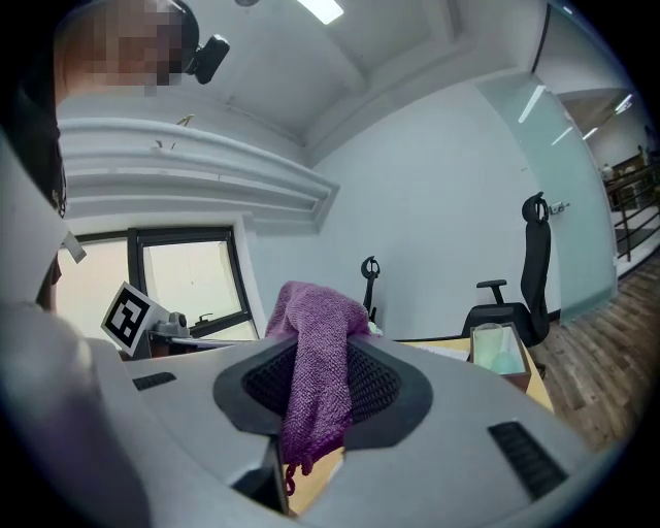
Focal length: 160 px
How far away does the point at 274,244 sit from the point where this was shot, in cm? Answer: I'd estimate 159.7cm.
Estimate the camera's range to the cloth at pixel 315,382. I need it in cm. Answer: Around 8.0cm.
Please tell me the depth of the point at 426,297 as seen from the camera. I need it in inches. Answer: Somewhere near 53.1in.
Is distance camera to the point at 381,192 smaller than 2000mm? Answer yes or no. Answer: Yes
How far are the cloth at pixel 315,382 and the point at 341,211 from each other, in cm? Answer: ~192.1cm
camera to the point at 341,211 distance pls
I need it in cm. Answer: Close to 187.2cm.
